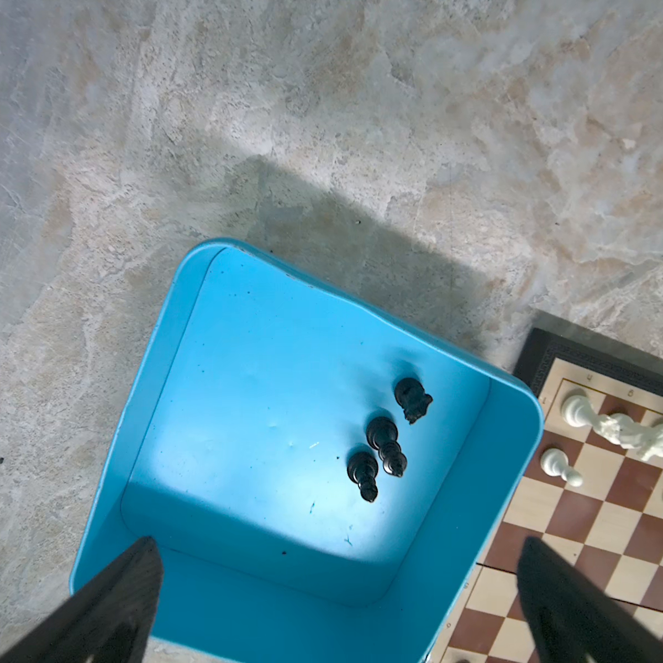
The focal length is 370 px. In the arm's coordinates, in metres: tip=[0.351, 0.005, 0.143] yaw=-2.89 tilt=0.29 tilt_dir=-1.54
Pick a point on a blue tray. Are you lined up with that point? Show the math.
Blue tray: at (251, 403)
Going straight down, the gripper lands at: (319, 388)
Error right in the image ≈ -0.041 m
Error up in the image ≈ -0.007 m
Image right, in the arm's axes = (cos(yaw), sin(yaw)) = (cos(-2.89), sin(-2.89)) = (-0.969, -0.249)
Image up, in the arm's axes = (-sin(yaw), cos(yaw)) = (0.249, -0.969)
Move = error right × image right + error up × image up = -0.041 × (-0.969, -0.249) + (-0.007) × (0.249, -0.969) = (0.038, 0.017) m
Target = tip + move = (0.351, 0.005) + (0.038, 0.017) = (0.389, 0.022) m
Distance to move = √(0.038² + 0.017²) = 0.042 m
Lined up (within 0.02 m)? 0.042 ≥ 0.02, so no
